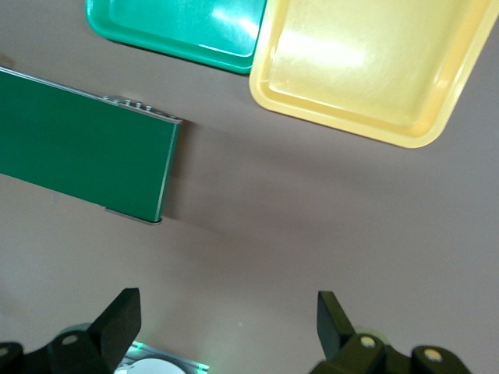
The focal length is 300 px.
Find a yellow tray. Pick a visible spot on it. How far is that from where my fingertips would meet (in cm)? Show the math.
Where the fingertips would meet: pixel (231, 298), depth ~ 16.4 cm
Yellow tray: pixel (378, 70), depth ~ 40.4 cm
Forward = object depth - fingertip depth = 40.4 - 16.4 = 24.0 cm
Right of the fingertips ~ 18.2 cm
Down from the fingertips ~ -21.9 cm
Total distance = sqrt(forward**2 + right**2 + down**2) = sqrt(24.0**2 + 18.2**2 + (-21.9)**2) = 37.2 cm
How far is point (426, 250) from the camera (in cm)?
47.9
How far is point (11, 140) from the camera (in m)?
0.42
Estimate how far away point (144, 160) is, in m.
0.41
